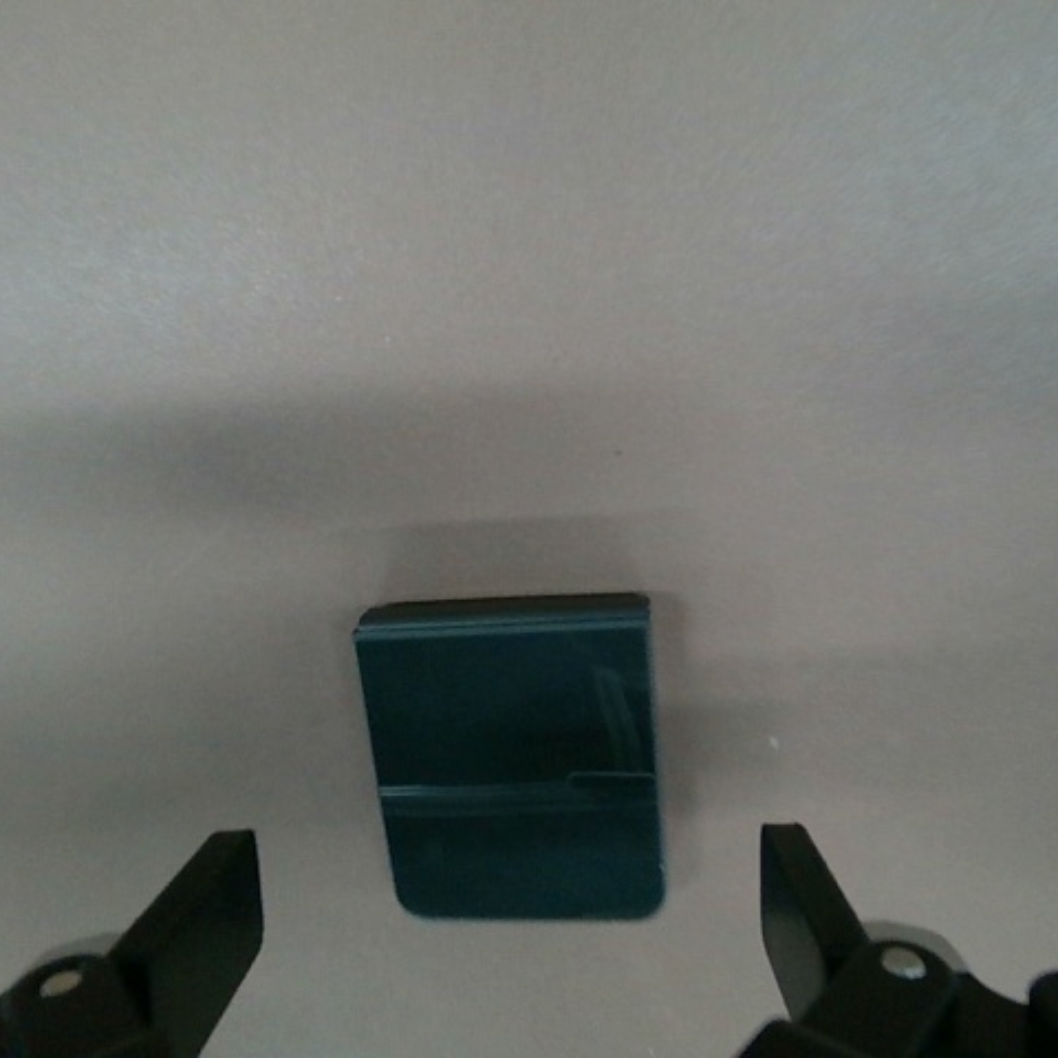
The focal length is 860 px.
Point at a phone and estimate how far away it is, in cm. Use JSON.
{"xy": [512, 757], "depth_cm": 20.5}
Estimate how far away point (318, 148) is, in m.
0.193
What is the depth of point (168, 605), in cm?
22.6
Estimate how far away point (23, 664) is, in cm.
23.7
